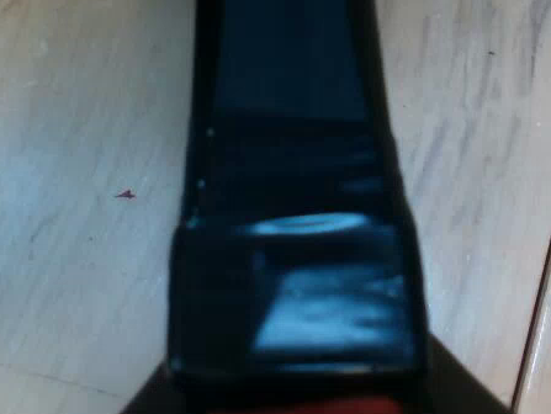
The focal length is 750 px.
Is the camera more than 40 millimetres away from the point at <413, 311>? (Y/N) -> Y
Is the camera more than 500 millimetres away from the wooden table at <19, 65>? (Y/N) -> N
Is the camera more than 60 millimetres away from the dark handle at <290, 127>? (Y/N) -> Y
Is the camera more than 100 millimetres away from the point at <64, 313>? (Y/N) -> Y
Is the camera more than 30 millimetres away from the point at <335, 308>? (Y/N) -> Y
